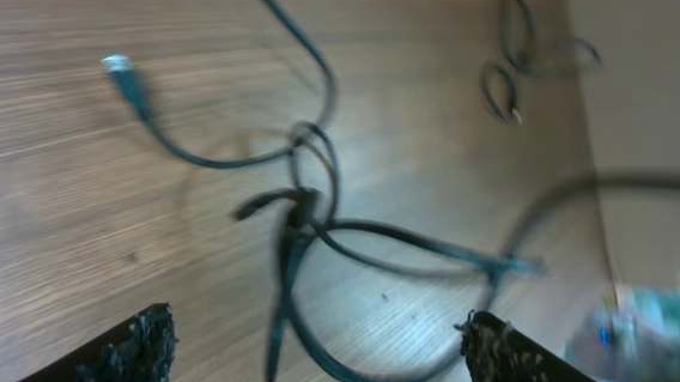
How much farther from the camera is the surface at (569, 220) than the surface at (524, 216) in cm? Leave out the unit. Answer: 10.5
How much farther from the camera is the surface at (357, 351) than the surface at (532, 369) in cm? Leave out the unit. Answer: 32.5
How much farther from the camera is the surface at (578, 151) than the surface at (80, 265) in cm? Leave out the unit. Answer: 51.7
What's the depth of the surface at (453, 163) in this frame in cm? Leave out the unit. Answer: 50.9
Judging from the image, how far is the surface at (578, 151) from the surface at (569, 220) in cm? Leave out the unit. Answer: 14.4
